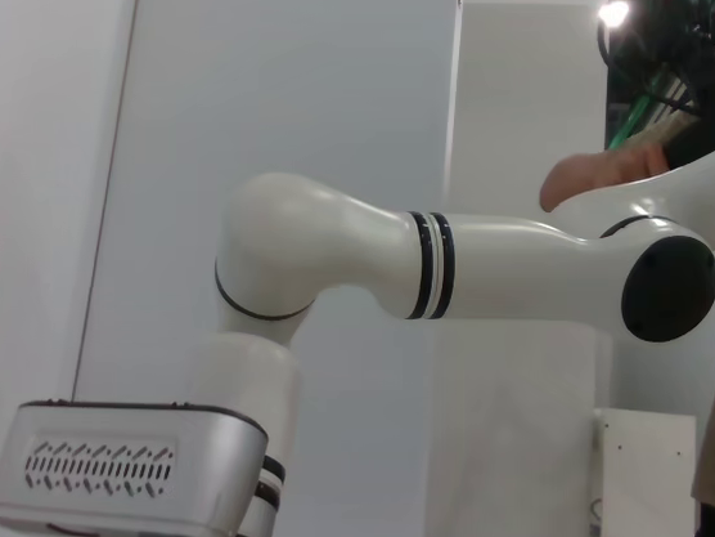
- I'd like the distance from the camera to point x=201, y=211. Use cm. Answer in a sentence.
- Point x=201, y=211 has a depth from the camera of 89.9 centimetres.
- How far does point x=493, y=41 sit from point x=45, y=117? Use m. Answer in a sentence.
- Point x=45, y=117 and point x=493, y=41 are 1.430 metres apart.
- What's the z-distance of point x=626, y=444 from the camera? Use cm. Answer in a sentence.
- Point x=626, y=444 lies at roughly 177.6 centimetres from the camera.
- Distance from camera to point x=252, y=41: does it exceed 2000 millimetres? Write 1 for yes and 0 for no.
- 0
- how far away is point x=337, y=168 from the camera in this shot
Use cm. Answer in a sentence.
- The camera is separated from point x=337, y=168 by 88.7 centimetres.
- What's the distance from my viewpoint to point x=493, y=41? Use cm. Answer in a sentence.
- In camera coordinates, point x=493, y=41 has a depth of 199.6 centimetres.
